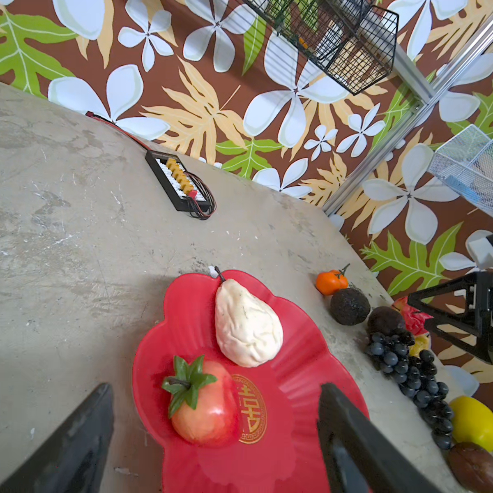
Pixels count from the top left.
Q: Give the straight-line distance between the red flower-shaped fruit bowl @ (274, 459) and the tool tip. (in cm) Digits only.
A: 22.0
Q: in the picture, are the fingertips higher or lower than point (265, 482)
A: higher
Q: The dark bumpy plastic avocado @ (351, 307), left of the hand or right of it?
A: right
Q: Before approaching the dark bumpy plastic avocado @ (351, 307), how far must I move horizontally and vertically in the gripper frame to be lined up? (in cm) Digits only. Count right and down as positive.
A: 22.4, 20.2
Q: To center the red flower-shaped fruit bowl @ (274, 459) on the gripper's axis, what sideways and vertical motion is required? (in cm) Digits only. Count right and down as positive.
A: 5.5, 19.6
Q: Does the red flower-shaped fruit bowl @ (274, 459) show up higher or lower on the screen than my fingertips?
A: lower
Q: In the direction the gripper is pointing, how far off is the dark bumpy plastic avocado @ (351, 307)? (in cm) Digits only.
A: 29.7
